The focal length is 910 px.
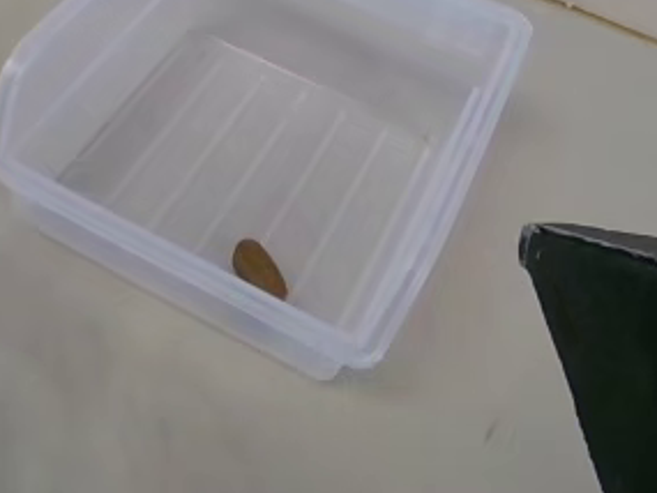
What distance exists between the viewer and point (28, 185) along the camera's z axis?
0.201 meters

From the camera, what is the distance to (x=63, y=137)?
223mm

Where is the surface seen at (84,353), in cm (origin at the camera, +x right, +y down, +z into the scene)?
(-5.5, 2.4, 20.3)

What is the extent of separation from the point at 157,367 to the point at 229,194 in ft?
0.182

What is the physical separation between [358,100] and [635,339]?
0.641ft

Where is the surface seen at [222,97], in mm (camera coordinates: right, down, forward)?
(-31, -44, 263)

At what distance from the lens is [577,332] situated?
100mm

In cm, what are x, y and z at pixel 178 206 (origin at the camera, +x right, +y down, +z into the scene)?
(-3.9, -1.0, 23.4)

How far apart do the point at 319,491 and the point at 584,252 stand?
4.60 inches

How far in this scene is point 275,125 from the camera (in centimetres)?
26.2

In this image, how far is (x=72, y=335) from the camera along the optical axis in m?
0.205

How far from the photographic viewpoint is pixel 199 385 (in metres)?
0.207

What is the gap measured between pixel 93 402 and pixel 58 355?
1.4 cm

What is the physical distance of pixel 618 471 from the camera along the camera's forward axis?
0.093 m

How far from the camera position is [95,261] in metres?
0.218

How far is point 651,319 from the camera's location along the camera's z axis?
87 millimetres

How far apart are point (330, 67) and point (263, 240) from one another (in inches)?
2.88

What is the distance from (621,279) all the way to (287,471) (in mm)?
123
